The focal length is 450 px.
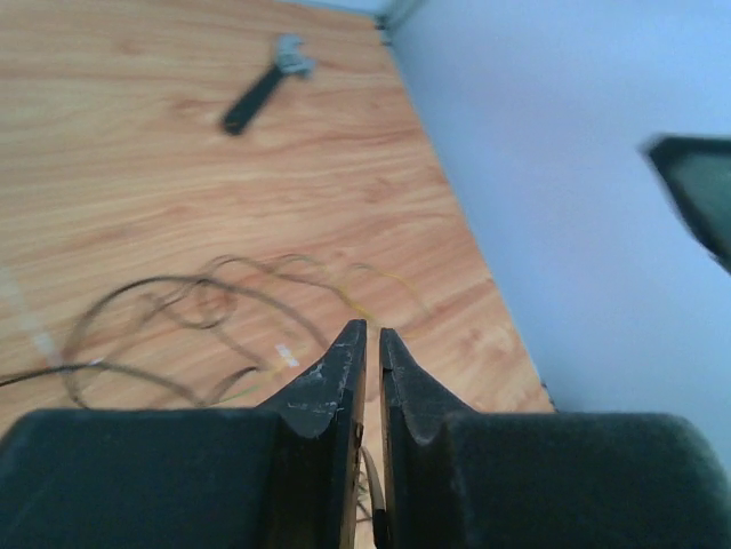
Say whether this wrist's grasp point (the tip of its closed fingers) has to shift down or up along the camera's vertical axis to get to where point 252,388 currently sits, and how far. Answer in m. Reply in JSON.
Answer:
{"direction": "down", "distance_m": 0.077}

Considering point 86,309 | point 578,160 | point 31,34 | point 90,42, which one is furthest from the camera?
point 578,160

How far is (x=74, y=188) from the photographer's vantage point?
34.6 centimetres

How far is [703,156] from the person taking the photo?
20.5cm

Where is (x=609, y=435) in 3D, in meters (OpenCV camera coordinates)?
(0.018, 0.012, 0.033)

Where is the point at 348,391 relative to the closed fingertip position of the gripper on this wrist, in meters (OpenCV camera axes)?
(-0.004, 0.004, -0.060)

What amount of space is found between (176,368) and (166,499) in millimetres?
358

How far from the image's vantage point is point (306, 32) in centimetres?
58.1

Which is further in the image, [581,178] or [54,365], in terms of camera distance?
[581,178]

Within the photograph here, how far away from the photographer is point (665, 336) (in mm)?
611

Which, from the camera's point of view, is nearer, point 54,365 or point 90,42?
point 54,365

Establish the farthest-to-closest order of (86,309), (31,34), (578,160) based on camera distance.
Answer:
(578,160), (31,34), (86,309)

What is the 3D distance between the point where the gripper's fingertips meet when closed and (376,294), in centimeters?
36.6

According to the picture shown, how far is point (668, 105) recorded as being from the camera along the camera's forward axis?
539 mm

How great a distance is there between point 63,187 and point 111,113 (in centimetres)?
8.4

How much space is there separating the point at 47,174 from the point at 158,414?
0.392 meters

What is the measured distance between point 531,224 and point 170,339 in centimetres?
54.4

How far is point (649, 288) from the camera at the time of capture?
0.608 m

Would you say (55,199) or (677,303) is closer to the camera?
(55,199)

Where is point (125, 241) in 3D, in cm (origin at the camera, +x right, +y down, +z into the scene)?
(-20.0, -3.0, 35.8)

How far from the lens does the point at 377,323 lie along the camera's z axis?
503 millimetres

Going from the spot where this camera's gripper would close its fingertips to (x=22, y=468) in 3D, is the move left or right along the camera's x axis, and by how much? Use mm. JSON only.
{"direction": "left", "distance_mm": 24}

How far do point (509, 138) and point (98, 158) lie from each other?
0.548m

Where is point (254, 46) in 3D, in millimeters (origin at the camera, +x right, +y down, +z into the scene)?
(-138, -270, 514)

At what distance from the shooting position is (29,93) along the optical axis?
0.346 m

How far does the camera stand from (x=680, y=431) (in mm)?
33

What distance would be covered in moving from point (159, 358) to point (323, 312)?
165 mm
